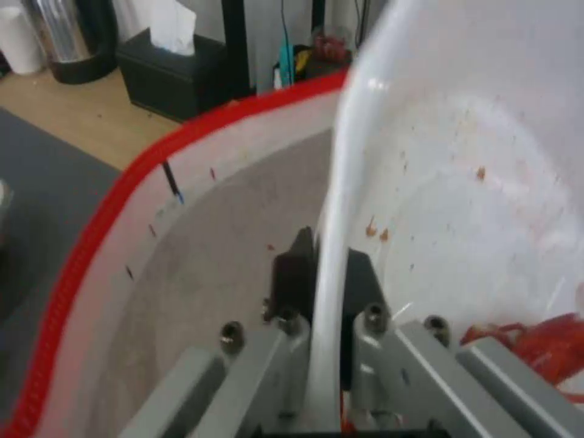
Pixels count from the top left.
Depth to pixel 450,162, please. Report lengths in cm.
17.0

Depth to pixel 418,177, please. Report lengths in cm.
17.0

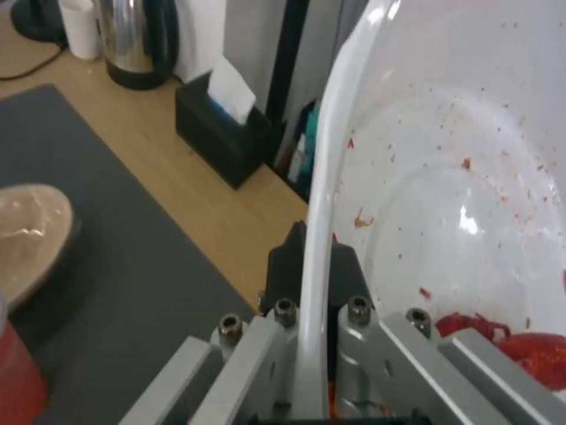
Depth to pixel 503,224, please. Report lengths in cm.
17.7

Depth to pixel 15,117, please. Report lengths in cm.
60.2

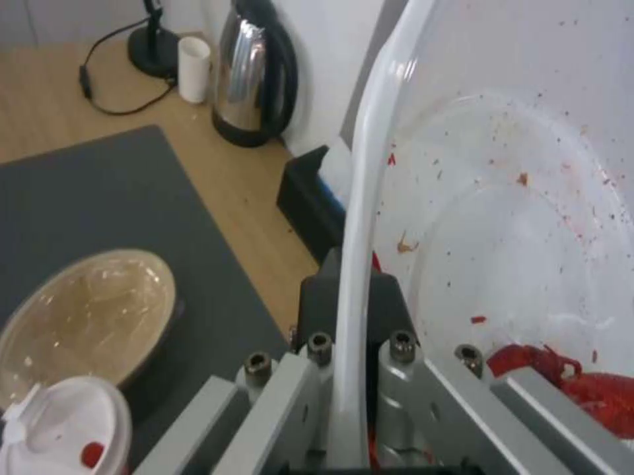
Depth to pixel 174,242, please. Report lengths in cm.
58.6

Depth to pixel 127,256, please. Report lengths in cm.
47.8

